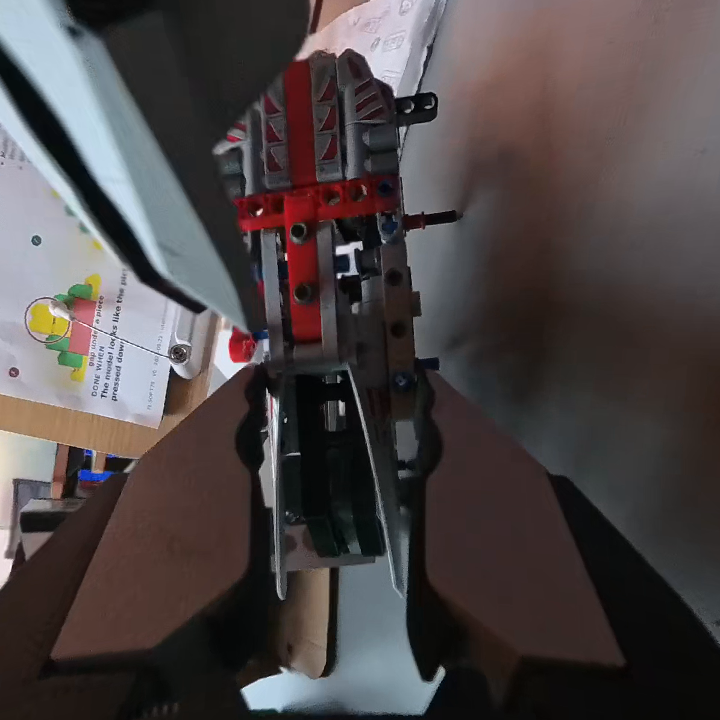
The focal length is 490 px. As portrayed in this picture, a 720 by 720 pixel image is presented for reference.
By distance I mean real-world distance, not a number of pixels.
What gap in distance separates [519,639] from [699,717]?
0.81 inches

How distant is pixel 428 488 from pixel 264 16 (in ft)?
0.324

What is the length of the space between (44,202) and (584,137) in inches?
12.31

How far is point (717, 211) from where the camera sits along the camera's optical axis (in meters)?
0.128

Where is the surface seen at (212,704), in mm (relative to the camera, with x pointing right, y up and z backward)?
(-17, -41, -52)

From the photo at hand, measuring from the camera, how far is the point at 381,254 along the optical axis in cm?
14.9

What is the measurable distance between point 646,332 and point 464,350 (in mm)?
69

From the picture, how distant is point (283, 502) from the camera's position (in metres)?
0.141

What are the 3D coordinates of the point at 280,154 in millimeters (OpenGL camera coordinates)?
(-24, 59, -151)

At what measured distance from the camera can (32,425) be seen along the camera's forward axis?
31.2 cm

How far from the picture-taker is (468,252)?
20.4cm

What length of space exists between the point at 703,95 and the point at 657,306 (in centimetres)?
5.4

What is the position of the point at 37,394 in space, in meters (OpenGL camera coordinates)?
(-0.213, -0.025, -0.311)

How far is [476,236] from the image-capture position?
20.2 centimetres

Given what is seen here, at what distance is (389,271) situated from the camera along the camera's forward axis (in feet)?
0.487

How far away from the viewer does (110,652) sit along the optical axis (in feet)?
0.189

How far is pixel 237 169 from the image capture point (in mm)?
154
